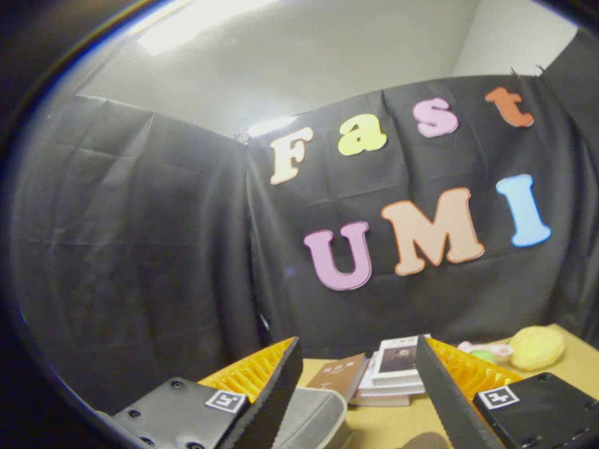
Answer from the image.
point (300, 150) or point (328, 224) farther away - point (300, 150)
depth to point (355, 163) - 105.3 centimeters
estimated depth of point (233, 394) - 6.6 centimeters
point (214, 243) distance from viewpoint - 115.5 centimeters
